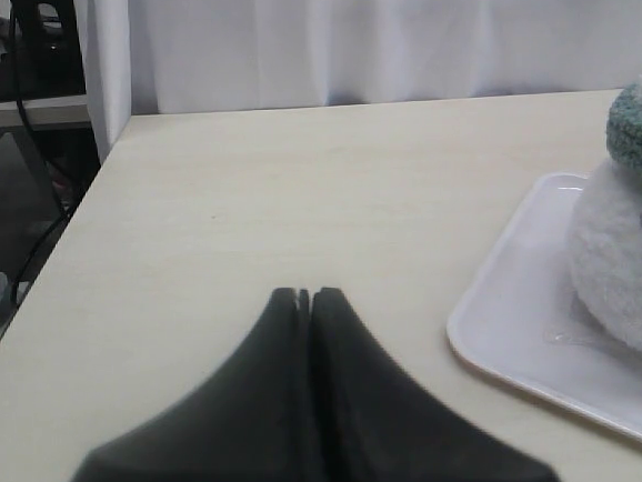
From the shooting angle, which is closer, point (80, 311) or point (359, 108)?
point (80, 311)

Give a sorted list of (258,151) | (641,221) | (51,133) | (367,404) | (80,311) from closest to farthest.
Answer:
(367,404)
(641,221)
(80,311)
(258,151)
(51,133)

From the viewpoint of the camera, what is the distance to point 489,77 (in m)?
0.665

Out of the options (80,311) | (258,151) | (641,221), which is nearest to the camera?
(641,221)

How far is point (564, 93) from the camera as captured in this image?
26.37 inches

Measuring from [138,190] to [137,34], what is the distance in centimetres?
21.2

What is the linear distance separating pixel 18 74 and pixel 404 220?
589 millimetres

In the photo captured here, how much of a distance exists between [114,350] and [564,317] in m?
0.297

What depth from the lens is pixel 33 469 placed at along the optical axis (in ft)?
1.007

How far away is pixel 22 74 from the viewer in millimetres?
737

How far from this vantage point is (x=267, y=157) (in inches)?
22.77

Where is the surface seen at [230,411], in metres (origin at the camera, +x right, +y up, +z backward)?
(-0.011, -0.021, -0.069)

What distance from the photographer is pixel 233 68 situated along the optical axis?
2.113 feet

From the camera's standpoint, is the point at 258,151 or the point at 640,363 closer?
the point at 640,363

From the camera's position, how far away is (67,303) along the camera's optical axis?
413 millimetres

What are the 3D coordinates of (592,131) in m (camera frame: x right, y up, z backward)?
(0.288, 0.117, -0.582)

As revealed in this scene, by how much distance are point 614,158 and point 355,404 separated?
0.944 ft

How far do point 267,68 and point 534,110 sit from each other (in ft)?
1.042

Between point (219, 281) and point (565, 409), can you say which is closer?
point (565, 409)

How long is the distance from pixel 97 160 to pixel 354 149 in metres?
0.368

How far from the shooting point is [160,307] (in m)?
0.403

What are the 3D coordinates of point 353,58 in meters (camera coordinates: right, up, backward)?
(0.039, 0.219, -0.644)

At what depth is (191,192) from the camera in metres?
0.527
